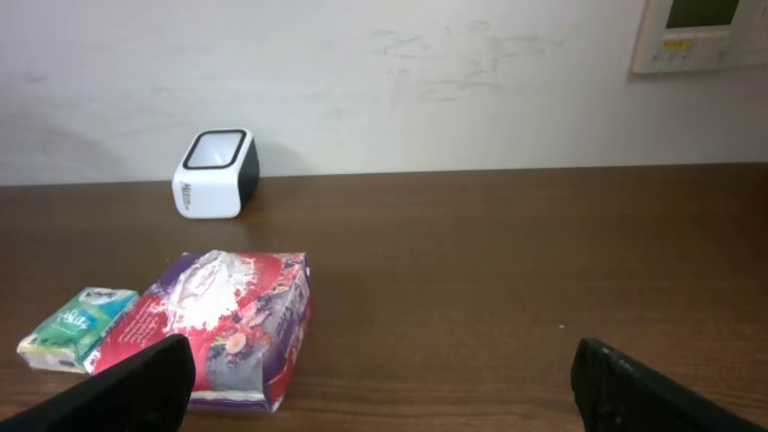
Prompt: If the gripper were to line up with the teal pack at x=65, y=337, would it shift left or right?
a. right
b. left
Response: b

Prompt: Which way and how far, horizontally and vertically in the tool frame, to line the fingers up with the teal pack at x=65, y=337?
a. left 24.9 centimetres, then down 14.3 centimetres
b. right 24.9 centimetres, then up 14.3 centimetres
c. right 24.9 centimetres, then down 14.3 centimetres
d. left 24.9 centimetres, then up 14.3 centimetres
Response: a

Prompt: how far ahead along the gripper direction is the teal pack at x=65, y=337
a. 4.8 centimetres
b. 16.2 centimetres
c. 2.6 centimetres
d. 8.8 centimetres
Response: b

